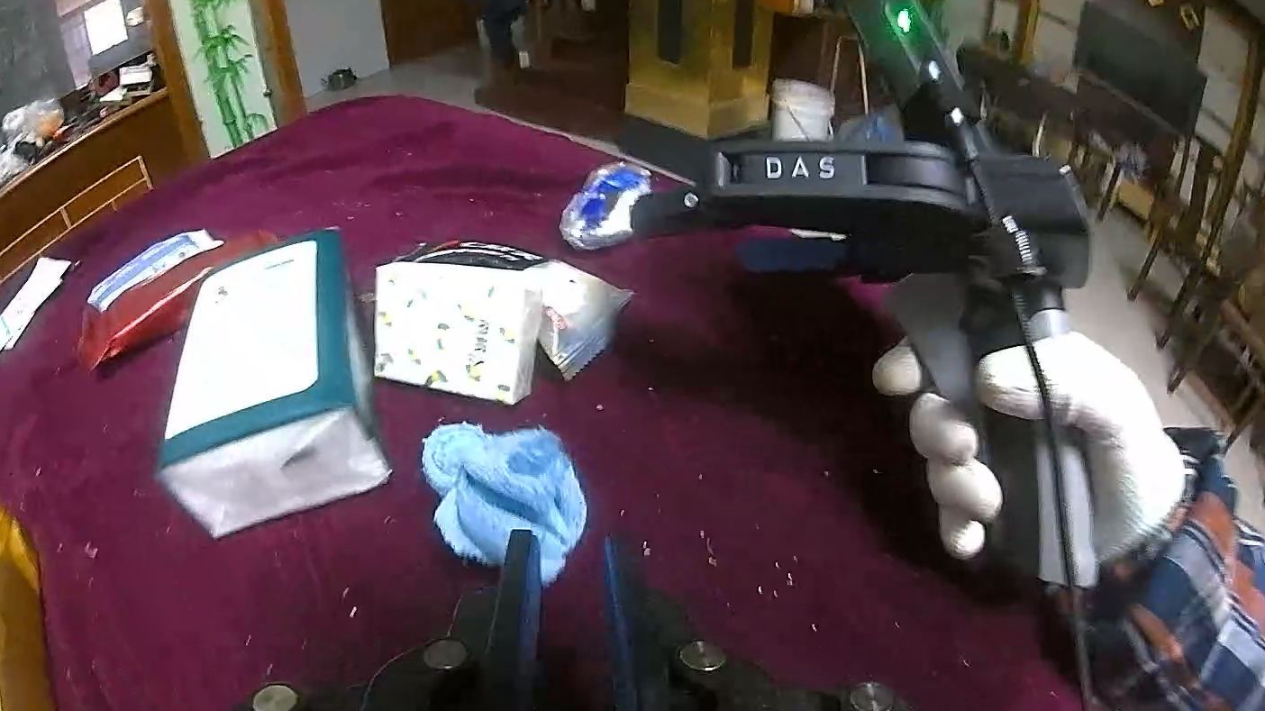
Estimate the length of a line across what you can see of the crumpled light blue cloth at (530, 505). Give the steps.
True span ≈ 4.4 cm
Endpoints: (436, 499), (589, 510)
Span in the image = √((589 − 436)² + (510 − 499)²) = 153 px
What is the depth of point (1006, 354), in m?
0.135
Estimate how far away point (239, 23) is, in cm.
89.9
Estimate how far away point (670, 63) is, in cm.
186.3
